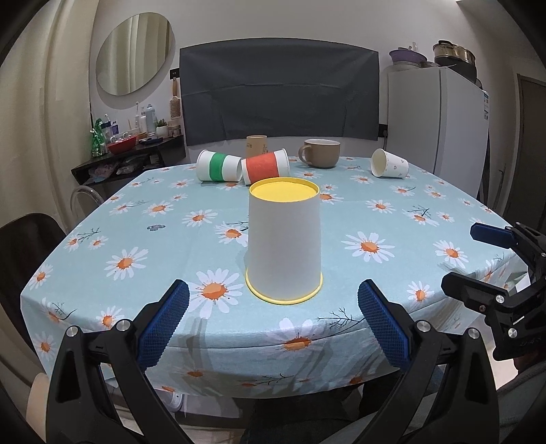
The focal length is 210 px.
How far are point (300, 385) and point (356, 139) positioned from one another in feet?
4.17

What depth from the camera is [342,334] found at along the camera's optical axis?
0.15 metres

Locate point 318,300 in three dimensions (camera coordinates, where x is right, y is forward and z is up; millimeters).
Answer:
(40, 171, -67)

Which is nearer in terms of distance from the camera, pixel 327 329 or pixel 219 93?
pixel 327 329

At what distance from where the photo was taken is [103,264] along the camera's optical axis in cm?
20.5

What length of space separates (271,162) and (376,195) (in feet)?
0.70

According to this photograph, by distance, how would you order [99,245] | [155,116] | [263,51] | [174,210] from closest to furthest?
1. [99,245]
2. [174,210]
3. [263,51]
4. [155,116]

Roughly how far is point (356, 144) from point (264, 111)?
0.58 meters

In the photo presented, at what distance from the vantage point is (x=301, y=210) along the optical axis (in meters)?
0.14

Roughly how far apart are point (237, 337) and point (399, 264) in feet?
0.60

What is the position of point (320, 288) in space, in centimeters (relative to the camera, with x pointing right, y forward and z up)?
(4.4, 18.2, -6.0)

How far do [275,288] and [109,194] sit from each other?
1453 mm

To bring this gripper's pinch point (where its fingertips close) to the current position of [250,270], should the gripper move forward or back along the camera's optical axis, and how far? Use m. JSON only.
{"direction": "forward", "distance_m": 0.047}

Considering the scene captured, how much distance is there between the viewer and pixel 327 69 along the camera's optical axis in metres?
0.92

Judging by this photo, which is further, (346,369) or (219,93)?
(219,93)

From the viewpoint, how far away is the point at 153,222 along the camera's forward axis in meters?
0.30

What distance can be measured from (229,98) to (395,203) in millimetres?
1001

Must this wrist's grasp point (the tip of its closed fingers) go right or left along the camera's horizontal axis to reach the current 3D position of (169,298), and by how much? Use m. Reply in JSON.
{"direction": "left", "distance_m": 0.050}

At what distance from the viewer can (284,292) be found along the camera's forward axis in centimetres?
16.6

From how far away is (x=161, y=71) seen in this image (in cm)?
83.7

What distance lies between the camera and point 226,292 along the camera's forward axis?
181 millimetres

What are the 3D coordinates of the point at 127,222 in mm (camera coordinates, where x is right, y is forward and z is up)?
(-249, 301, 1)

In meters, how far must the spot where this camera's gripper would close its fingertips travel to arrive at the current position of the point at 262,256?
0.03

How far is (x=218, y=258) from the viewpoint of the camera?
8.86 inches

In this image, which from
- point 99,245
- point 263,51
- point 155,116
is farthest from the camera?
point 155,116

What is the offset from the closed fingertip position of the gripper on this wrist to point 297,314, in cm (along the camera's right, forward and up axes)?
(2.1, 2.8, -4.0)

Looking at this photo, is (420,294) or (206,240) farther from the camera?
(206,240)
